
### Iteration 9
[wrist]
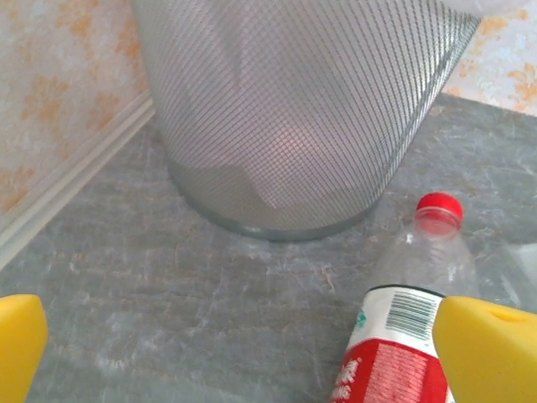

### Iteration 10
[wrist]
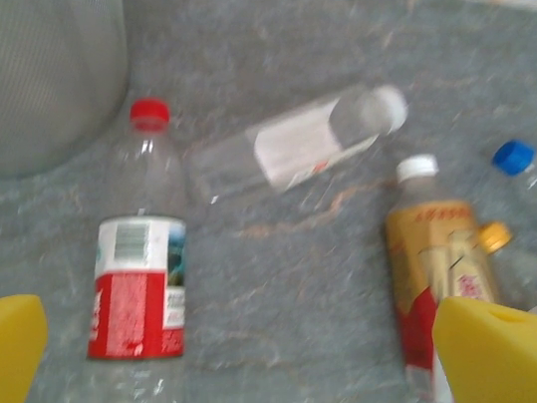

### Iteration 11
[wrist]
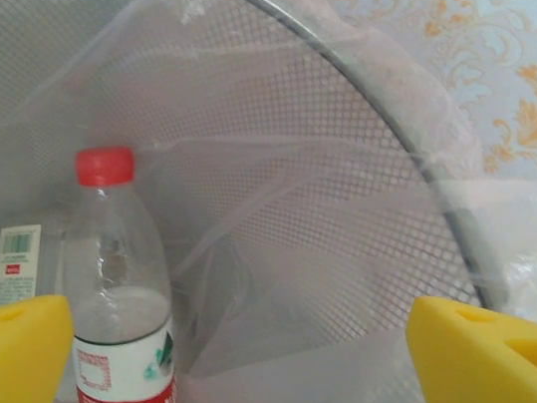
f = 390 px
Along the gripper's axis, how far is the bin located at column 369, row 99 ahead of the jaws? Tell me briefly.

I'd say 69 mm.

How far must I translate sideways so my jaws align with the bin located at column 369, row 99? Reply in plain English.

Roughly 46 mm right for the bin located at column 369, row 99.

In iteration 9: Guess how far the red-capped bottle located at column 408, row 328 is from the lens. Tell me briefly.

About 211 mm from the camera.

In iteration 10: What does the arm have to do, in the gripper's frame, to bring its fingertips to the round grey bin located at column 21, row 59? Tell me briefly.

About 116 mm left, 35 mm up and 139 mm forward.

